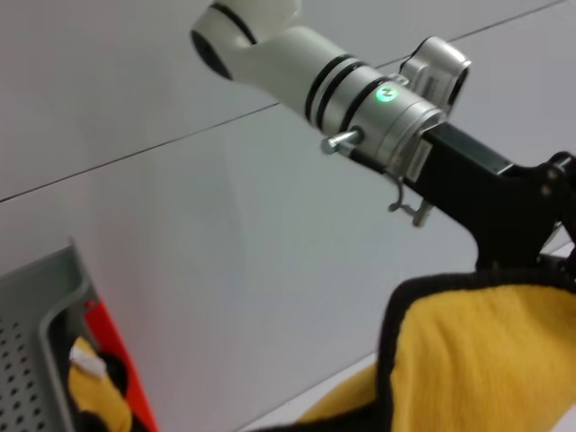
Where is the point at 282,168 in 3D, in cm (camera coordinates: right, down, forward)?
(-1.4, -5.7, 64.2)

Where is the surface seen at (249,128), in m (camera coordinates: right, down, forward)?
(-0.050, -0.100, 0.612)

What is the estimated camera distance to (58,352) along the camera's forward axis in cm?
37.9

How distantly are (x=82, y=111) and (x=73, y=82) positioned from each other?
28 mm

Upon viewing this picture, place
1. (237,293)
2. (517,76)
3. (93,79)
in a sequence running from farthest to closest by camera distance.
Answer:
(517,76), (237,293), (93,79)

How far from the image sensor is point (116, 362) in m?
0.578

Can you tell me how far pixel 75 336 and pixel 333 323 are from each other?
372 mm

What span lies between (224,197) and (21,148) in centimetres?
21.0

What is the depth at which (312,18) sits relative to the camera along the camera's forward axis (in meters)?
0.607

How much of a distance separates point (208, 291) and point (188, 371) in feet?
0.340

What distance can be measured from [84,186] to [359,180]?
12.83 inches

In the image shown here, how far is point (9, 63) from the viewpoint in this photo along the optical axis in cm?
50.0

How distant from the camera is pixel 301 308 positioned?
70.8cm

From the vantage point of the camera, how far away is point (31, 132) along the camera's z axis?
0.523 m

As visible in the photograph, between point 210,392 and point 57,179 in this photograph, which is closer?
point 57,179

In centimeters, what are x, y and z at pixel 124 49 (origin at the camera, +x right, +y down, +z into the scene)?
(-16.5, -16.4, 53.7)

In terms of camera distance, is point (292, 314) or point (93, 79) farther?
point (292, 314)

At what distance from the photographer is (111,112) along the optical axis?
1.796 ft

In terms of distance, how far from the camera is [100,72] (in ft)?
1.750

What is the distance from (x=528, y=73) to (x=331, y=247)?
0.380 metres

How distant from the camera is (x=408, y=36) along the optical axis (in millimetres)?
665

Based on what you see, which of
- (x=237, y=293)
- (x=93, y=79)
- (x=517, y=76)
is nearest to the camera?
(x=93, y=79)
